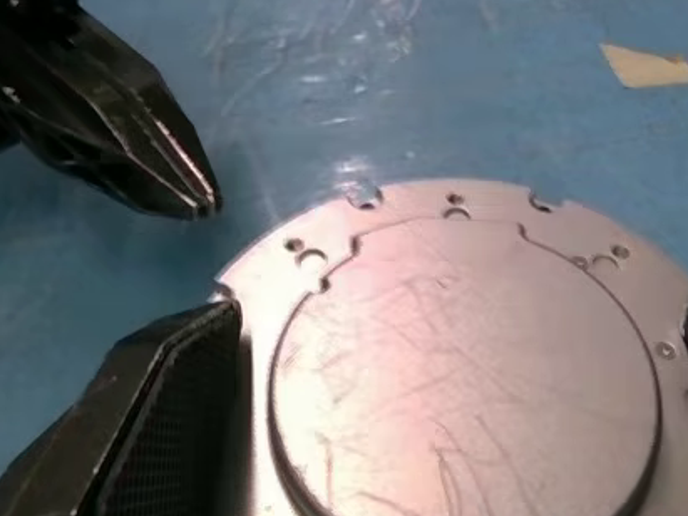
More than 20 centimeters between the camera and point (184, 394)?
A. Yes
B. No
B
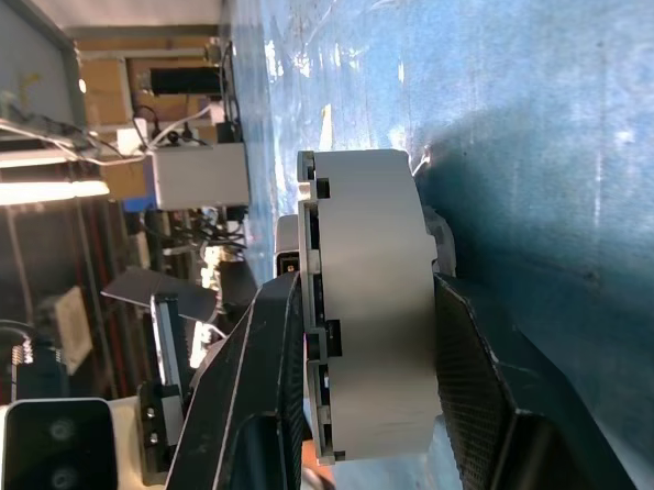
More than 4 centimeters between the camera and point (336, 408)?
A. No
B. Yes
B
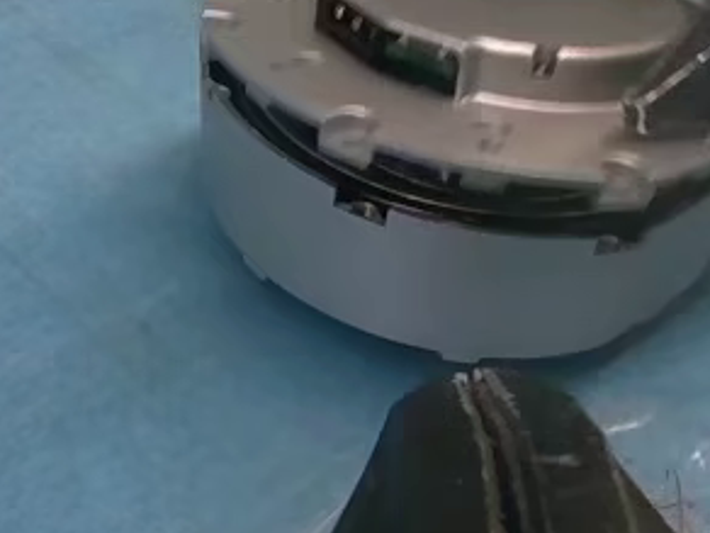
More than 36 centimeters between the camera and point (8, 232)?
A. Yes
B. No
B
